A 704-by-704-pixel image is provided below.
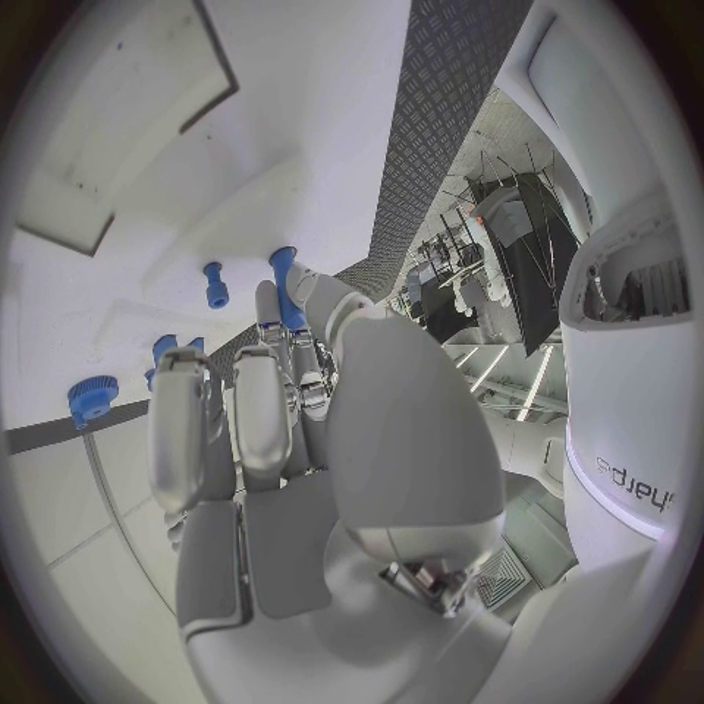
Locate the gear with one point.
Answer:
(93, 398)

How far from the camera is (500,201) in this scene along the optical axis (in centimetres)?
112.0

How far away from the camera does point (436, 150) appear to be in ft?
0.356

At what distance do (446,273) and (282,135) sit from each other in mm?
2704

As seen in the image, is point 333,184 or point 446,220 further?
point 446,220

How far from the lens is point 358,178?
0.108m

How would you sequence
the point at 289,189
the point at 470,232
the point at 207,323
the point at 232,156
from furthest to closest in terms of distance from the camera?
the point at 470,232, the point at 207,323, the point at 289,189, the point at 232,156

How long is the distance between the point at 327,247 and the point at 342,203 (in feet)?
0.150

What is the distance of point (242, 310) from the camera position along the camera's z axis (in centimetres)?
18.2

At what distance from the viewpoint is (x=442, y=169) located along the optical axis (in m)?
0.132

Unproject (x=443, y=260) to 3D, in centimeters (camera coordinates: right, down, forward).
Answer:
(125.7, -93.3, 223.6)

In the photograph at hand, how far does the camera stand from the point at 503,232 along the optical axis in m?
1.319

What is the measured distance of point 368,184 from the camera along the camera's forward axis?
0.118 m

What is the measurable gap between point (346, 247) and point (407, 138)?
103 millimetres

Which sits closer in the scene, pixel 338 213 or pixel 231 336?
pixel 338 213

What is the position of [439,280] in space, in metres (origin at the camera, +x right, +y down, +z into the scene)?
(1.225, -0.736, 2.339)

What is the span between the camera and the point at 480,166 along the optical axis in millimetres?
1161

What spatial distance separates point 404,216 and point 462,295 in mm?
2478
